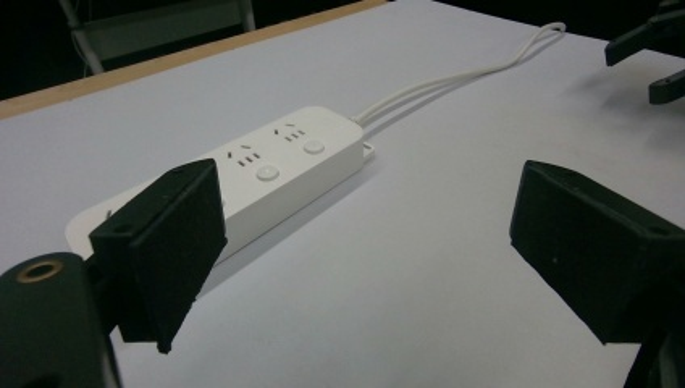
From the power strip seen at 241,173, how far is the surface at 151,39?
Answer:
170.5 centimeters.
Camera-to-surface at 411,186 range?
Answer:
27.6 centimeters.
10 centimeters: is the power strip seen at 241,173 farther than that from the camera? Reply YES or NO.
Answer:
YES.
